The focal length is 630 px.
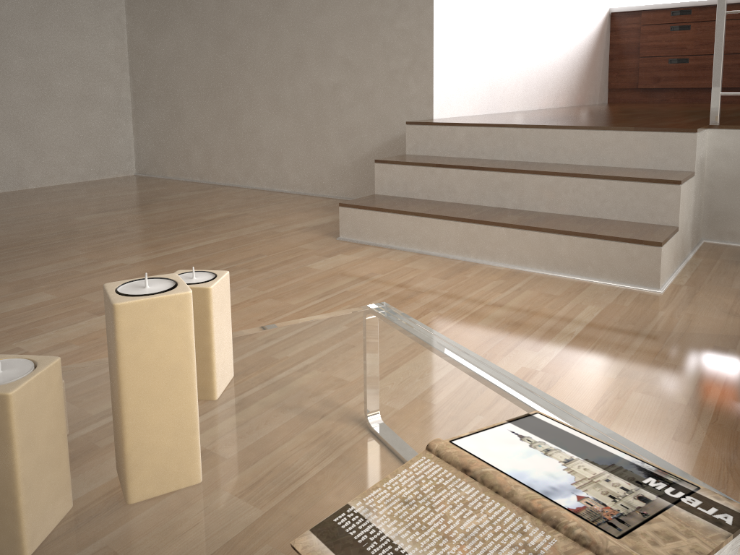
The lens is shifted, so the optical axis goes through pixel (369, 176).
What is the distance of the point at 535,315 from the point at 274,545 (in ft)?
4.26

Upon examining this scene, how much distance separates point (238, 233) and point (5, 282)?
0.91 m

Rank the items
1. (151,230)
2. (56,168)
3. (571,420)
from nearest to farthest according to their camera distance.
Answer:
(571,420) < (151,230) < (56,168)

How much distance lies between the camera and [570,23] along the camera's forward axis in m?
4.60

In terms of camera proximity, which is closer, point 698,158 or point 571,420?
point 571,420

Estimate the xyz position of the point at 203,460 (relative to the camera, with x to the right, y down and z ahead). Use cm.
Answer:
(-16, 28, 61)

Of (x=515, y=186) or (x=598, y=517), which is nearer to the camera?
(x=598, y=517)

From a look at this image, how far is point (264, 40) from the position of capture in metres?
3.70

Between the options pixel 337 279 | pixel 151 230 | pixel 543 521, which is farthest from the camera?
pixel 151 230

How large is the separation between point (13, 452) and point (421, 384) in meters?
0.44

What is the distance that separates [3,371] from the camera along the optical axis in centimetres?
50

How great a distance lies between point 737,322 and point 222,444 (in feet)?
4.82

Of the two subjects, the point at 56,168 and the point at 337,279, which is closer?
the point at 337,279

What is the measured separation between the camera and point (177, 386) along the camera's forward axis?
56cm

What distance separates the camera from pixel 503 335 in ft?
5.10

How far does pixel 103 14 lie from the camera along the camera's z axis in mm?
4328

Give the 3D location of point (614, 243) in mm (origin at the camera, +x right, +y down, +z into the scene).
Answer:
(743, 206, 1923)

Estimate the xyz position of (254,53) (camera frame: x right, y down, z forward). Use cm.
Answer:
(-69, -73, 377)

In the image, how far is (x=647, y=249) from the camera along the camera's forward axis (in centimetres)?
187

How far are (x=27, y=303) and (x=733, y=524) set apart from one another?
186cm

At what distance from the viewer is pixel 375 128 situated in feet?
10.9

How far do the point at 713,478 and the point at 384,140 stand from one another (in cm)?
244

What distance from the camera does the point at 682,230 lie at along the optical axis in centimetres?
210
